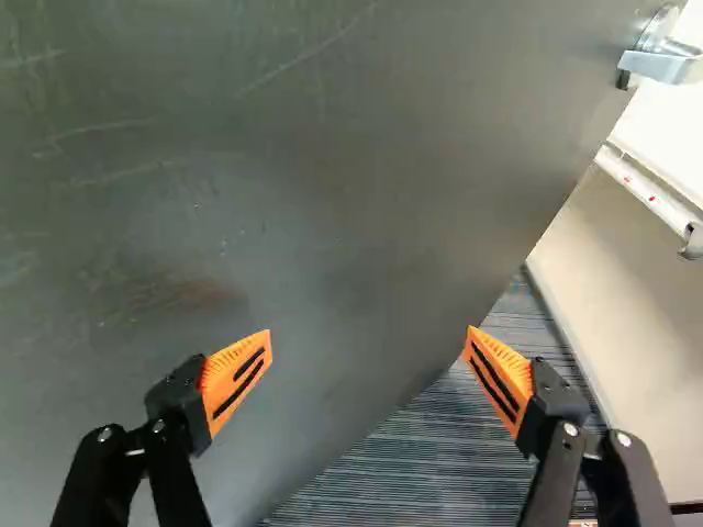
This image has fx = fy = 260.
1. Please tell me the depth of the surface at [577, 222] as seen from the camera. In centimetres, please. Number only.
120.3
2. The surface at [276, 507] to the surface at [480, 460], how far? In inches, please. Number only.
26.2
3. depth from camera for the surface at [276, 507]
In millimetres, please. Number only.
760
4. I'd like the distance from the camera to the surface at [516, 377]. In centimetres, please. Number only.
12.5
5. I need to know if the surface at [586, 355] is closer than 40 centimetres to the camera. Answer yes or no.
no
